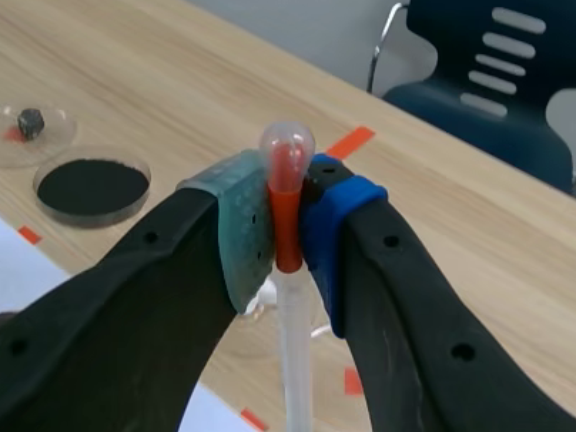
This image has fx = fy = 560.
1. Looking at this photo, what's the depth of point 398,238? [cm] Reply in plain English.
Looking through the camera, point 398,238 is about 8.8 cm away.
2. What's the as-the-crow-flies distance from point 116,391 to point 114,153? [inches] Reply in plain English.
The direct distance between point 116,391 and point 114,153 works out to 18.2 in.
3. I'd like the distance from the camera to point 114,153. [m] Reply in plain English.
The distance from the camera to point 114,153 is 0.513 m.
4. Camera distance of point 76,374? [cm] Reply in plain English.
Point 76,374 lies at roughly 6.8 cm from the camera.
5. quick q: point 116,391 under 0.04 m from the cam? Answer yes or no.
No.
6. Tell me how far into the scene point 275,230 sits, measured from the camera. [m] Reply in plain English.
Looking through the camera, point 275,230 is about 0.122 m away.
